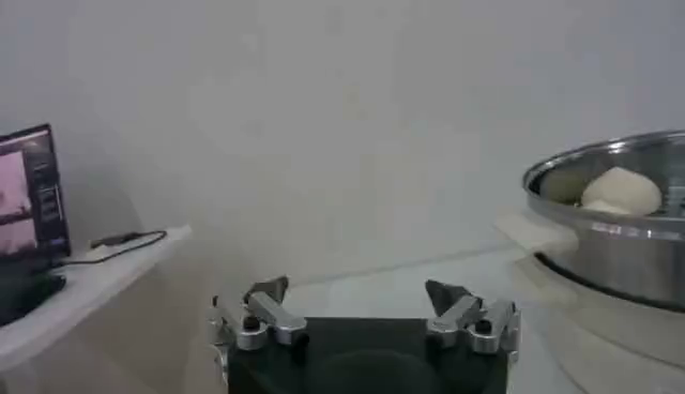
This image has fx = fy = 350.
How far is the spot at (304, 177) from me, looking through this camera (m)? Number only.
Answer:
0.723
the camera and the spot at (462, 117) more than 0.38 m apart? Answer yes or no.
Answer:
yes
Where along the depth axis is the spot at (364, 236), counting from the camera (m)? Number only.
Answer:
0.741
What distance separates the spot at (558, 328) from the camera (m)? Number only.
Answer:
0.385
